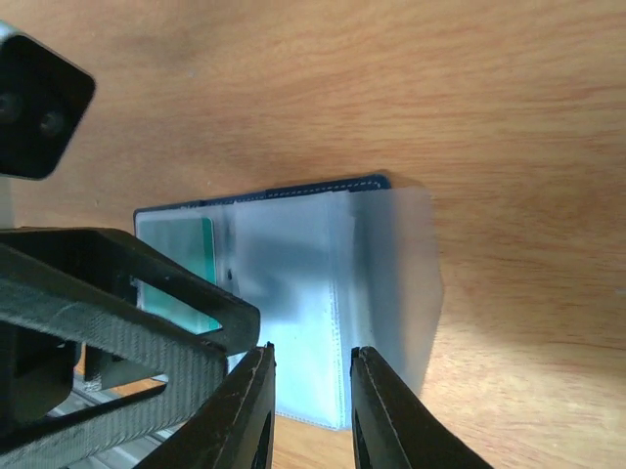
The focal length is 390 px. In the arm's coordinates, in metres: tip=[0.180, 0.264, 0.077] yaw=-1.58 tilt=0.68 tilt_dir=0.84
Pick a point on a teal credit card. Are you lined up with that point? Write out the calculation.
Teal credit card: pixel (186, 239)
Spot straight below the gripper: (393, 318)
Error right in the image ≈ -0.107 m
Error up in the image ≈ 0.027 m
Image right, in the arm's axes = (cos(yaw), sin(yaw)) = (cos(-1.58), sin(-1.58)) = (-0.009, -1.000)
Image up, in the arm's axes = (-sin(yaw), cos(yaw)) = (1.000, -0.009)
Move = error right × image right + error up × image up = -0.107 × (-0.009, -1.000) + 0.027 × (1.000, -0.009) = (0.028, 0.107) m
Goal = tip + move = (0.180, 0.264) + (0.028, 0.107) = (0.208, 0.371) m
Length of the move = √(0.028² + 0.107²) = 0.111 m
Lined up (within 0.02 m)? 0.111 ≥ 0.02, so no
